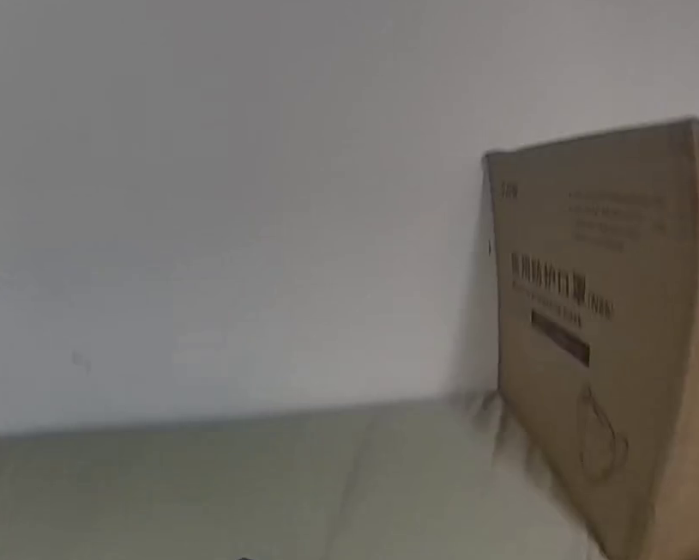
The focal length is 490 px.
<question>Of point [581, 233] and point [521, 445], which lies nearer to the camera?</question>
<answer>point [581, 233]</answer>
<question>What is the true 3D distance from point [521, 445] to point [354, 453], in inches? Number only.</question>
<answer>11.7</answer>
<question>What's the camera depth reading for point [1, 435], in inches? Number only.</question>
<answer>38.1</answer>
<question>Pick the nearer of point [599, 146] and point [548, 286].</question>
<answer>point [599, 146]</answer>
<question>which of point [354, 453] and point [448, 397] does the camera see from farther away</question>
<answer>point [448, 397]</answer>
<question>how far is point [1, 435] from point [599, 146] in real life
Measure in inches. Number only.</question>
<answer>53.9</answer>
